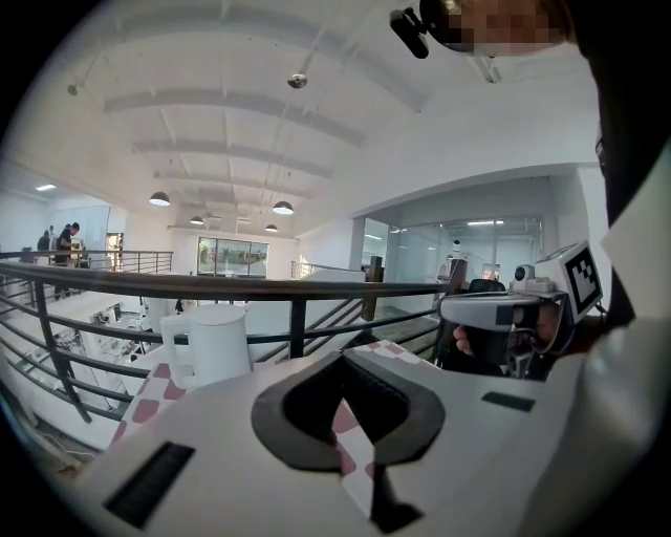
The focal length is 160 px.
[request] Report the depth value at the spot at 463,233. (in m)
[reply] Its depth is about 3.34 metres.
[request] The spot at 301,191 and the spot at 268,151: which of them is farther from the lens?
[reply] The spot at 301,191, by depth.
[request] The spot at 288,206 — depth in m?
[reply] About 3.60 metres.
[request] Compute the depth of the spot at 235,327 in camera coordinates. (in m)
[reply] It's 0.30 metres away.
[request] How far from the camera would you say the spot at 420,186 is in m?
[reply] I'd say 1.76 metres.
